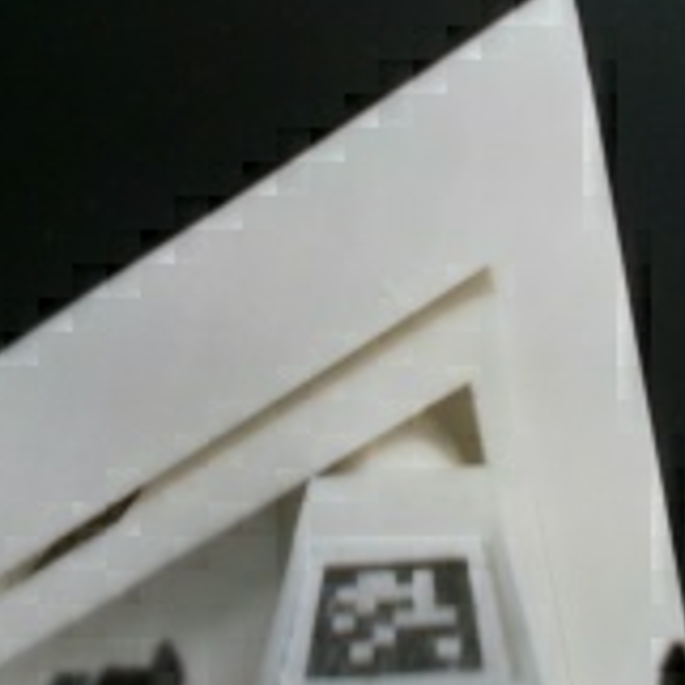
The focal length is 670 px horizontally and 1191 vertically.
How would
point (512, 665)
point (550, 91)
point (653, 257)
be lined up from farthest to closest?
point (653, 257) > point (550, 91) > point (512, 665)

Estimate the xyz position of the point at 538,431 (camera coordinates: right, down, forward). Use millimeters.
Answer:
(33, 8, 110)

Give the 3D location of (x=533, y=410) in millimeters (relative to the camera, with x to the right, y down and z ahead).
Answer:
(32, 6, 110)

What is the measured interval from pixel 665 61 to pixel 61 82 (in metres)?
0.122

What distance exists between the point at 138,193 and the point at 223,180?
0.058 feet

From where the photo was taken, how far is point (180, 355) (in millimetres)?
114

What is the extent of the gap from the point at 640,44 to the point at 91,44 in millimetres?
110

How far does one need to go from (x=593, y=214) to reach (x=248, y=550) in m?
0.081

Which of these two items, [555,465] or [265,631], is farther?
[265,631]

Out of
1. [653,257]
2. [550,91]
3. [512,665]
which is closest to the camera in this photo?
[512,665]

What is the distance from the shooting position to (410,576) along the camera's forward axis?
0.079m

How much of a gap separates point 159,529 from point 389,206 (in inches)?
1.99

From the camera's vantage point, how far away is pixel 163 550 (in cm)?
11.9

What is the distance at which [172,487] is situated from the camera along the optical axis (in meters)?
0.117

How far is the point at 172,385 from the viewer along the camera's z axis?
0.114m

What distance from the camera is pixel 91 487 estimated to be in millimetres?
118

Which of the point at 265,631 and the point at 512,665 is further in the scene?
the point at 265,631

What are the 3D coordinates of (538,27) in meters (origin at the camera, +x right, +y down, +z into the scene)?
(0.031, -0.028, 0.105)

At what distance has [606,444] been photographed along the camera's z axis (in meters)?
0.109

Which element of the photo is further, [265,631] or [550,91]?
[265,631]

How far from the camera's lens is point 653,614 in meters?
0.111

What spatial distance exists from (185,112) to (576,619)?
94 millimetres

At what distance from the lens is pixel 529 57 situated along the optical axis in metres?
0.105
